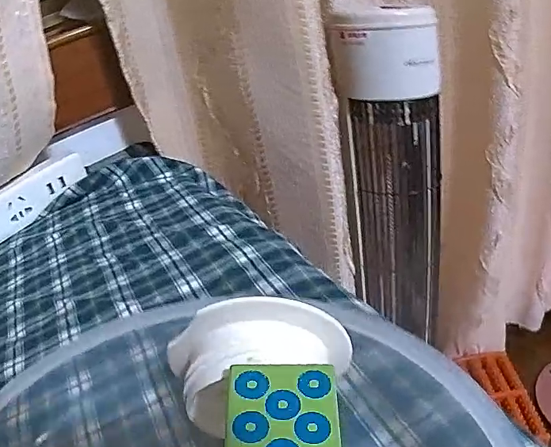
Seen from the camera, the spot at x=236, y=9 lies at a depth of 44.7 cm.
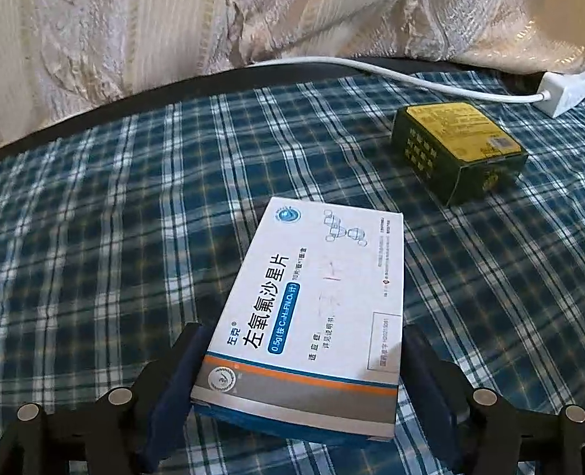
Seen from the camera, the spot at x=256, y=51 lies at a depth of 27.8 cm.
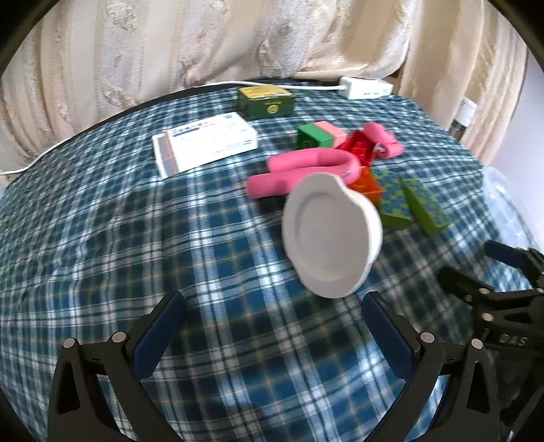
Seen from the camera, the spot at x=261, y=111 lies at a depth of 23.9 cm.
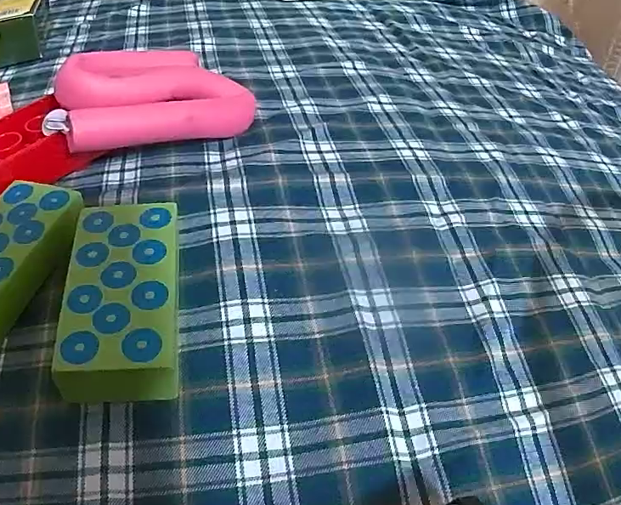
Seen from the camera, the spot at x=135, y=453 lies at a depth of 11.2 cm.
